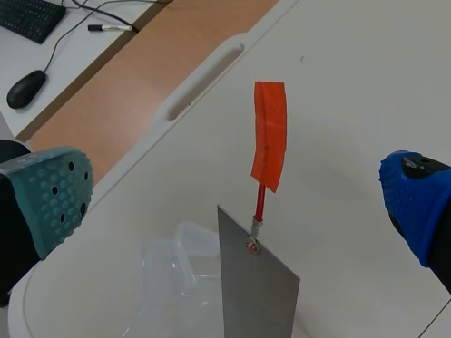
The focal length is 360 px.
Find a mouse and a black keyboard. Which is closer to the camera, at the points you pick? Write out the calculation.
Mouse: at (25, 88), depth ≈ 79.3 cm
Black keyboard: at (22, 13), depth ≈ 96.5 cm
Comparison: 79.3 < 96.5
Closer to the camera: mouse
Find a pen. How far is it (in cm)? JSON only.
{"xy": [112, 27], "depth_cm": 80.8}
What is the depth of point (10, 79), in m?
0.867
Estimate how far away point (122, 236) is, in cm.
30.3
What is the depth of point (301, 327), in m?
0.231
